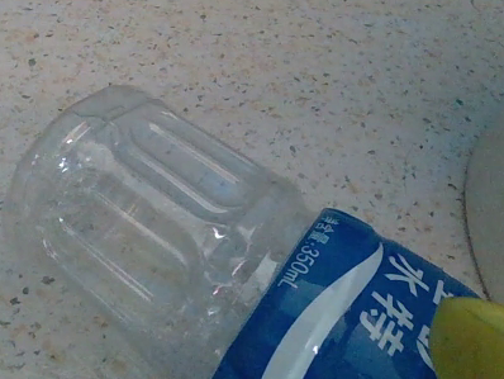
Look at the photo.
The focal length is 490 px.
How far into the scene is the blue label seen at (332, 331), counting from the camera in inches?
Looking through the camera, the blue label seen at (332, 331) is about 4.0in away.
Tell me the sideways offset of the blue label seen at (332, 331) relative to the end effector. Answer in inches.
The lateral offset of the blue label seen at (332, 331) from the gripper fingertips is 1.2in to the right.
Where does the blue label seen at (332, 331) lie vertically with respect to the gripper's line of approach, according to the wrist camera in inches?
In the gripper frame, the vertical correction needed to align with the blue label seen at (332, 331) is 0.3in down.
